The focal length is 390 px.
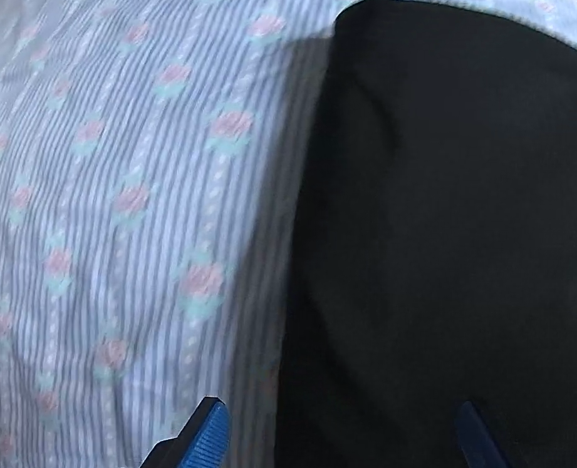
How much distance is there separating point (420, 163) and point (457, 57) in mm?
73

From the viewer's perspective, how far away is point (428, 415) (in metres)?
0.150

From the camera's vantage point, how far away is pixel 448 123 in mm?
181

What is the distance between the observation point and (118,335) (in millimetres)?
196

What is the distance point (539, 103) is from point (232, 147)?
0.587 ft

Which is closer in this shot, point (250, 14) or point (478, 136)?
point (478, 136)

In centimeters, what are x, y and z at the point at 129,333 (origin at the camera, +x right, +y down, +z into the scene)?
(-9.0, 5.1, 19.5)

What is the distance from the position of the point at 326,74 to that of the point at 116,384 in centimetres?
20.5

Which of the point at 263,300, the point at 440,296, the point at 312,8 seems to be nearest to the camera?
the point at 440,296

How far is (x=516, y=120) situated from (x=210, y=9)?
8.26 inches

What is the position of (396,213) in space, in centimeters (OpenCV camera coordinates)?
(4.9, -1.0, 17.2)

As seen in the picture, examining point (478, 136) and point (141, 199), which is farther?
point (141, 199)

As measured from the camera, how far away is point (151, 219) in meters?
0.207

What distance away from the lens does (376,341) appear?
160 mm

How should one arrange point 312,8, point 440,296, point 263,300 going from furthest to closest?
point 312,8 → point 263,300 → point 440,296

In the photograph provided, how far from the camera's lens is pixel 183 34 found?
9.34 inches

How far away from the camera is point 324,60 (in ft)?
0.710

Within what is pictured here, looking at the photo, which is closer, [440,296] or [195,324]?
[440,296]

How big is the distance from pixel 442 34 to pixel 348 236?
0.132 metres

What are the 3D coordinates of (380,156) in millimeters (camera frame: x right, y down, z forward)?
(43, -38, 179)

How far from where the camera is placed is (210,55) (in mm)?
230

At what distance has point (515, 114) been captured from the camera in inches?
7.16

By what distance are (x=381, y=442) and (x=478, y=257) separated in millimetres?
98
